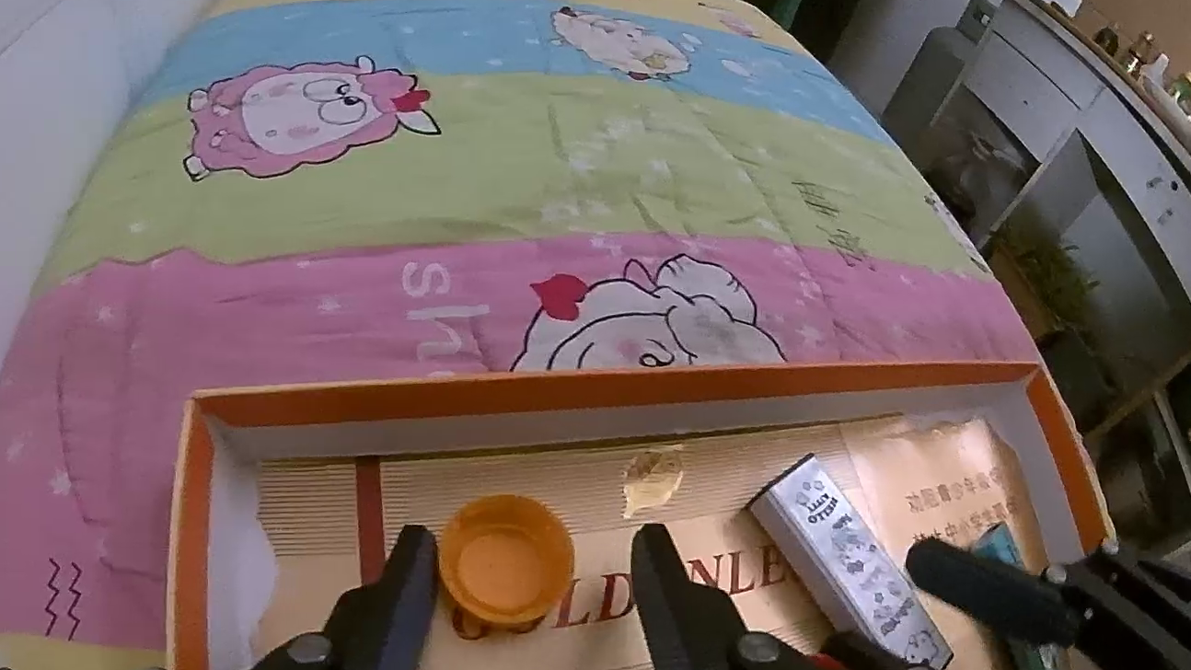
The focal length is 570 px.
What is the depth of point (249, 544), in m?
0.118
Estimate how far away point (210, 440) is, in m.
0.109
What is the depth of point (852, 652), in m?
0.110
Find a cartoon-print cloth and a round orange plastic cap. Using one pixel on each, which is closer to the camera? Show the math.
Cartoon-print cloth: pixel (388, 167), depth ≈ 20.0 cm
Round orange plastic cap: pixel (506, 558), depth ≈ 12.4 cm
Comparison: 12.4 < 20.0
Closer: round orange plastic cap
